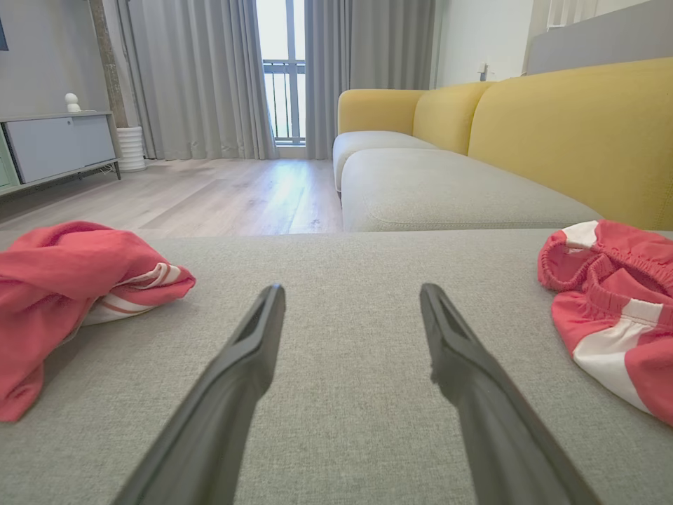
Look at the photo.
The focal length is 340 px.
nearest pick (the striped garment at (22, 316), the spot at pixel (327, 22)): the striped garment at (22, 316)
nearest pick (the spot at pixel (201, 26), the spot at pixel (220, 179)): the spot at pixel (220, 179)
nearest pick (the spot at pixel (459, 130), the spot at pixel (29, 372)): the spot at pixel (29, 372)
